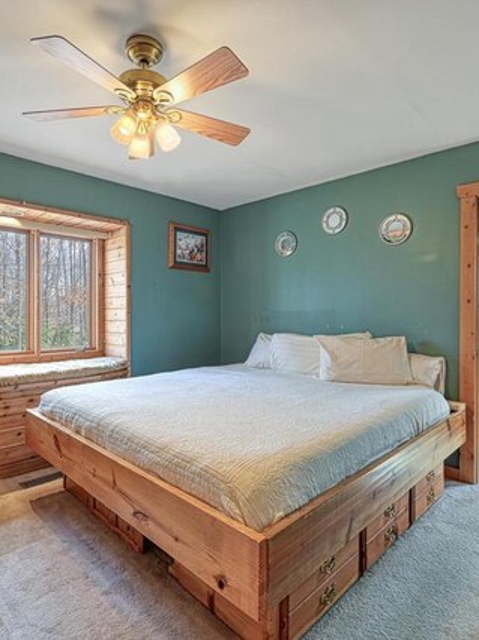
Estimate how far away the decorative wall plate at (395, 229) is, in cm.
319.7
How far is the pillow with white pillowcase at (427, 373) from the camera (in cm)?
287.1
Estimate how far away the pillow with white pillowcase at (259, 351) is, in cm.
387.1
